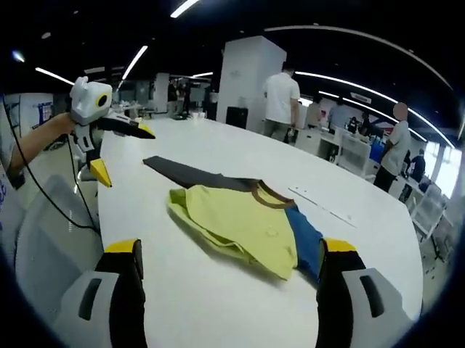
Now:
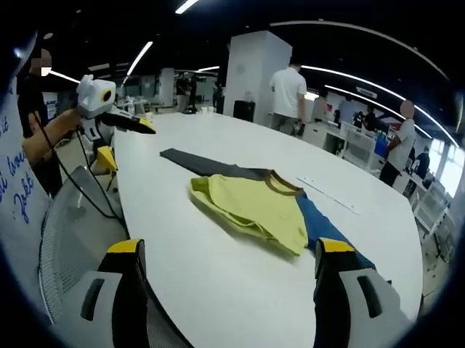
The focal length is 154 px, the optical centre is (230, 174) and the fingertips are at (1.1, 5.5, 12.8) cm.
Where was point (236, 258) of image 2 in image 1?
[213, 282]
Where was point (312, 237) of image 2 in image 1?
[302, 256]
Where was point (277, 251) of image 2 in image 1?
[262, 275]
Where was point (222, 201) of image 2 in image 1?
[200, 216]
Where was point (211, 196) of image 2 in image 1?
[189, 210]
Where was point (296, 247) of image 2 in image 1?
[282, 270]
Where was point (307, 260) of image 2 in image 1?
[296, 283]
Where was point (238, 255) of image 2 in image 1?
[218, 279]
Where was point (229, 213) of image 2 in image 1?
[206, 230]
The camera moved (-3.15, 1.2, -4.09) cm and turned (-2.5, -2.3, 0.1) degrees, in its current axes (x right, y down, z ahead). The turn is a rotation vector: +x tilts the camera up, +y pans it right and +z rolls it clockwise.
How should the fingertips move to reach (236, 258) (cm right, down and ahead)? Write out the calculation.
Same point in image 1: (213, 282)
Lens distortion: too large to triangulate
Estimated depth ~ 26.2 cm
Right of the camera ~ 1.2 cm
Down from the camera ~ 16.0 cm
Offset = (right, down, depth) - fingertips = (1.2, 16.0, 26.2) - (1.1, 5.5, 12.8) = (0.1, 10.5, 13.4) cm
Between the fingers? no
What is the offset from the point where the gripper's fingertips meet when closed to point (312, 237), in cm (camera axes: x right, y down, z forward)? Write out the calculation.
Same point in image 1: (302, 256)
Lens distortion: too large to triangulate
Estimated depth ~ 29.9 cm
Right of the camera ~ 19.0 cm
Down from the camera ~ 14.6 cm
Offset = (right, down, depth) - fingertips = (19.0, 14.6, 29.9) - (1.1, 5.5, 12.8) = (17.9, 9.1, 17.1) cm
Between the fingers? no
